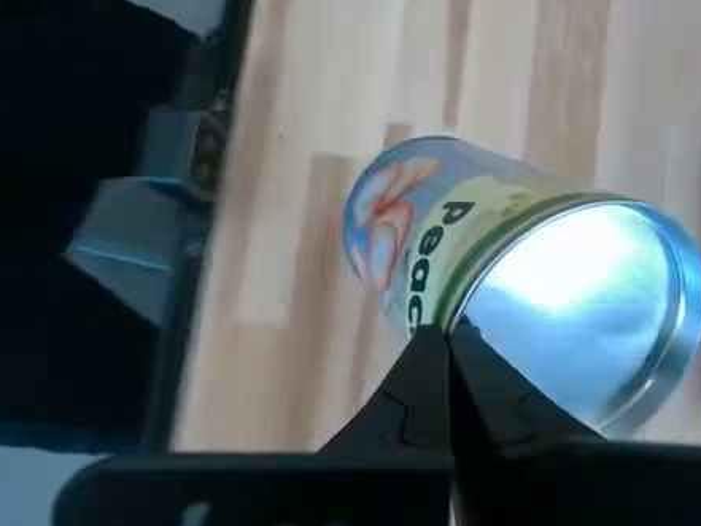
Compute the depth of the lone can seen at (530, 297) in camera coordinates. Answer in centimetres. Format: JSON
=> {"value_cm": 12.8}
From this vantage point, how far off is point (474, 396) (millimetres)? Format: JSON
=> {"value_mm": 73}
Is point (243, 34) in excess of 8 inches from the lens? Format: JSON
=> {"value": true}
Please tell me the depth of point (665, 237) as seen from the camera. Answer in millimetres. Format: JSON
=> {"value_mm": 120}
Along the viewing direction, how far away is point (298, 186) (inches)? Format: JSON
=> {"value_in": 12.6}
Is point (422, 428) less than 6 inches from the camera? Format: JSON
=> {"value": true}
